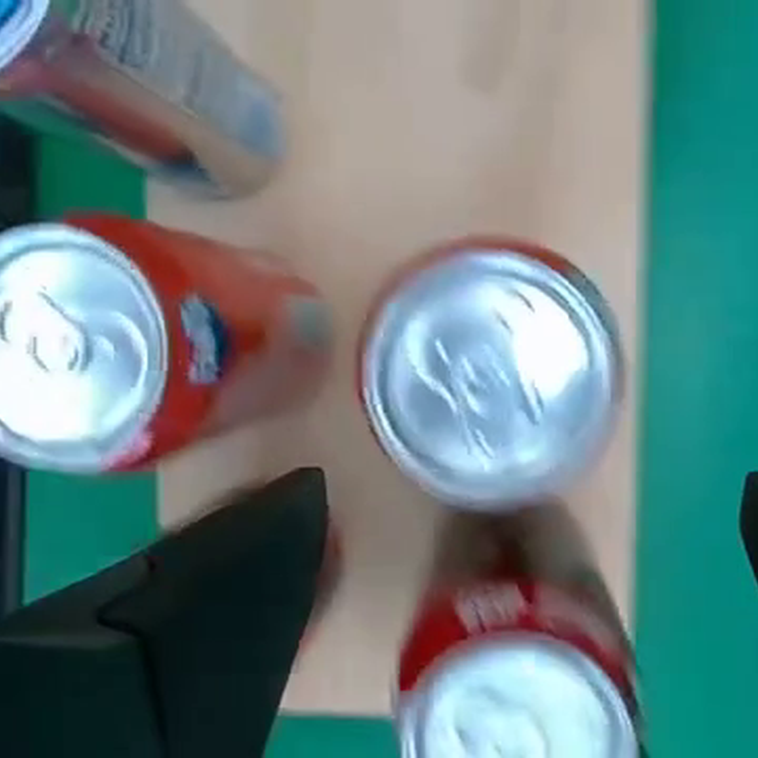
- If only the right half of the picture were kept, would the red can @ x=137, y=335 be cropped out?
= yes
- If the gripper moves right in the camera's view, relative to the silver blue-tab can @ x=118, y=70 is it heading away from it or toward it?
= away from it
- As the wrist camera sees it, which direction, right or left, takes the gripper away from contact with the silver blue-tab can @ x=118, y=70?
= right
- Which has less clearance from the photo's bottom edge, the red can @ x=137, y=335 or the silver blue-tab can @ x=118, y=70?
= the red can
